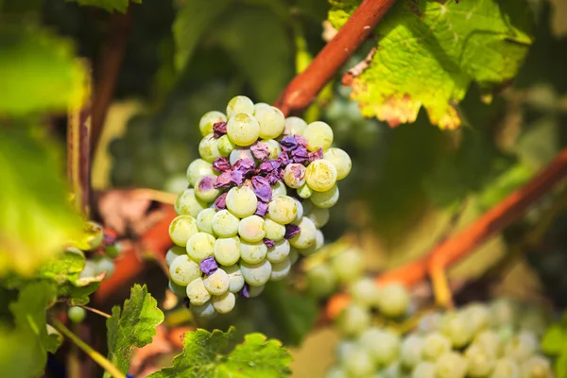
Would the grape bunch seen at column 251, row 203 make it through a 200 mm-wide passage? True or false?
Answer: true
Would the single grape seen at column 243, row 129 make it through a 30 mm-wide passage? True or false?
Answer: true
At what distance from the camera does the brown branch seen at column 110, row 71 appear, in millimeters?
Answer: roughly 619 mm
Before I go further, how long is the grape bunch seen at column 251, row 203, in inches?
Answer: roughly 4.0 in
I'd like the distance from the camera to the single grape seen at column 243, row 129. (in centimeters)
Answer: roughly 46.0 cm
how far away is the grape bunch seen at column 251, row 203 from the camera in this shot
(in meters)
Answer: roughly 0.458 m
